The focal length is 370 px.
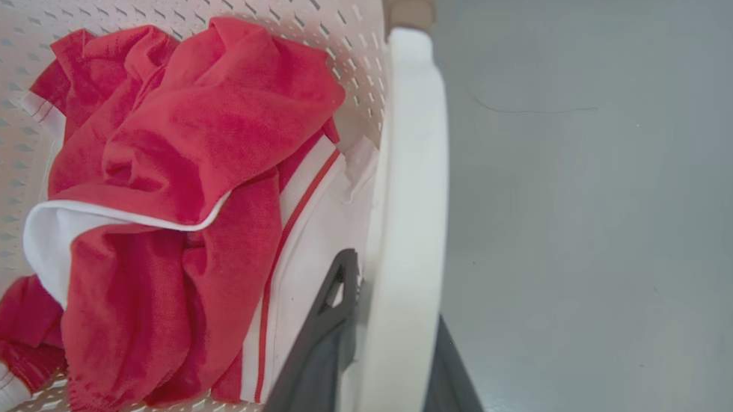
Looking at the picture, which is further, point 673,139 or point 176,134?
point 673,139

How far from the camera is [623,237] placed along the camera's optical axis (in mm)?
222

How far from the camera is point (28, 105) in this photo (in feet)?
0.71

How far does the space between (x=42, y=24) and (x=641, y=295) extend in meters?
0.38

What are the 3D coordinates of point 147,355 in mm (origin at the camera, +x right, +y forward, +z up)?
(-88, 145, -60)

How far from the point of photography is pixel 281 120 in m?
0.14

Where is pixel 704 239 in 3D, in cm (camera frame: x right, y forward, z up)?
(20.5, 21.8, -2.0)

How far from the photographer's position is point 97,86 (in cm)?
21.0

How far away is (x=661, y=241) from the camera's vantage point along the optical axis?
22.0 cm

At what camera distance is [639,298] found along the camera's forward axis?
0.22 metres

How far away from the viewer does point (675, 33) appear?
237 millimetres

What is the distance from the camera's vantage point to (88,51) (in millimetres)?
207

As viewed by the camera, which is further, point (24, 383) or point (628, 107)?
point (628, 107)

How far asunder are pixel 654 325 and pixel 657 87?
0.485 feet

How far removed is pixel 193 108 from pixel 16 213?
180mm

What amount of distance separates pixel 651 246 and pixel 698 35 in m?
0.14
